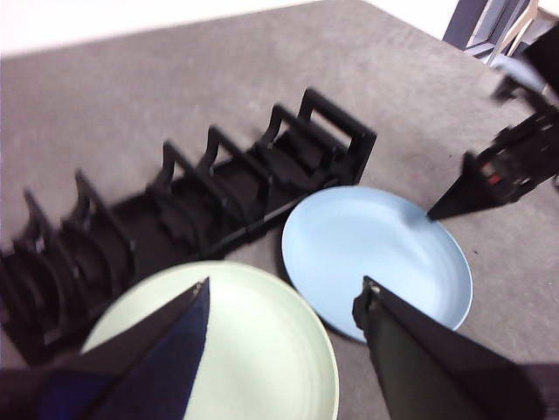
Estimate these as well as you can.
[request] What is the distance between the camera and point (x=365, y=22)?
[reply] 91.6 centimetres.
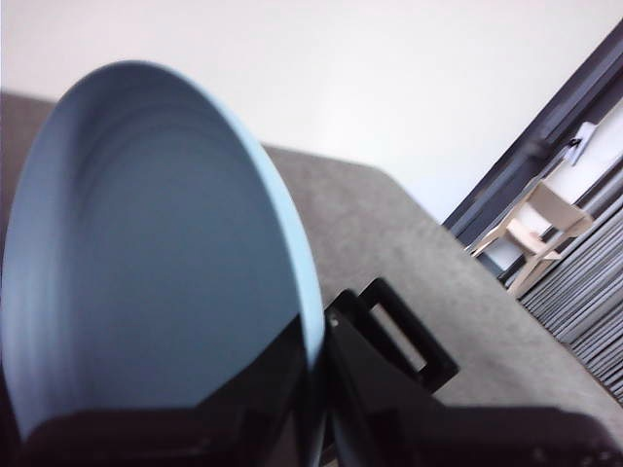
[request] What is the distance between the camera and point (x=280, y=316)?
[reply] 14.8 centimetres.
